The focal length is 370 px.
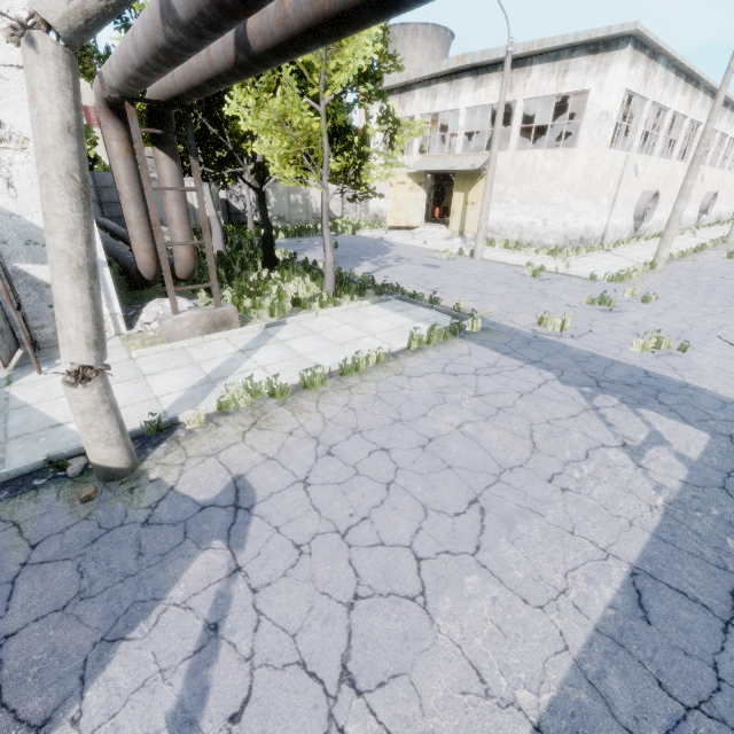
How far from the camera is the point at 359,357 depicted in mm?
7508

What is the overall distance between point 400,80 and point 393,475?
31.0 meters

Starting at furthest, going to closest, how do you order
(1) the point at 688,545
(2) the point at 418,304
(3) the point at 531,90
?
1. (3) the point at 531,90
2. (2) the point at 418,304
3. (1) the point at 688,545

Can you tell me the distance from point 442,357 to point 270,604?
6.09 metres

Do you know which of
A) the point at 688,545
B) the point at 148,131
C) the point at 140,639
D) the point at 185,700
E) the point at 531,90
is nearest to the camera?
the point at 185,700

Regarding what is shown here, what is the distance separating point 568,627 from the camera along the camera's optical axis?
129 inches

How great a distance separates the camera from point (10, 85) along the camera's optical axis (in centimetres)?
664

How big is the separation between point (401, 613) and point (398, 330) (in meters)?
7.17

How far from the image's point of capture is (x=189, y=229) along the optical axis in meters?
9.73

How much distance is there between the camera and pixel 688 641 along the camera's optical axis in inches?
126

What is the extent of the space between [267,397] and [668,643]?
19.3 feet

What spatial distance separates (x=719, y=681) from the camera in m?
2.95

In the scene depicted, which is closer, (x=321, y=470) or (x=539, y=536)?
(x=539, y=536)

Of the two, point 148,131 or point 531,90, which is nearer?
point 148,131

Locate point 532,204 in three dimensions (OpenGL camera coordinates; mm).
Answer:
(10132, 9922, -22438)

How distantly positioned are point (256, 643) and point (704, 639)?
3.91m

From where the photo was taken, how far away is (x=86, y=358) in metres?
4.02

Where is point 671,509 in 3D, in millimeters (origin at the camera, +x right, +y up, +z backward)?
(3747, -1757, -4516)

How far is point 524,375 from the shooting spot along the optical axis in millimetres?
7625

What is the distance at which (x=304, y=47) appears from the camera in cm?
404

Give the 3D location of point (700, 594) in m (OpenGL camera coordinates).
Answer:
(3.25, -2.22, -3.58)

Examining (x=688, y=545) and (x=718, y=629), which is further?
(x=688, y=545)

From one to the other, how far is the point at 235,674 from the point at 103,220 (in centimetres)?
2441
